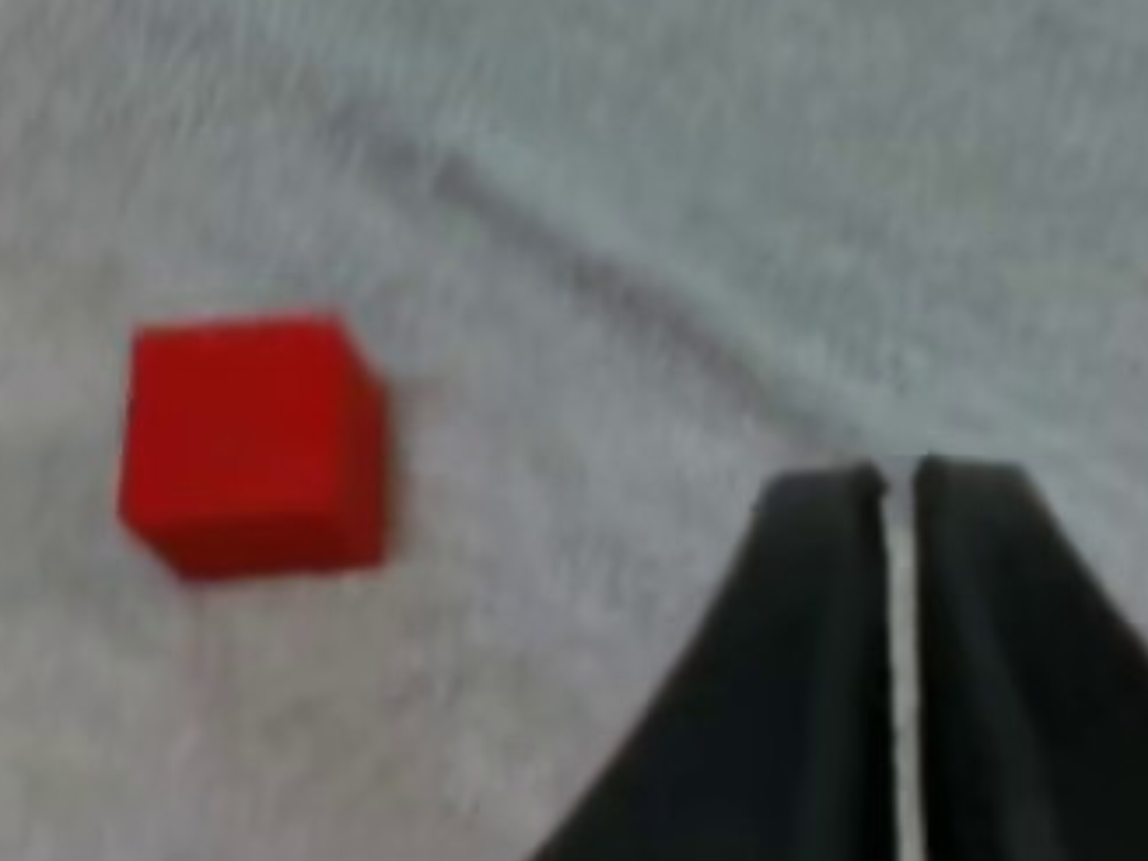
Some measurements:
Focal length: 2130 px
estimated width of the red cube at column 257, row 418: 49 mm.
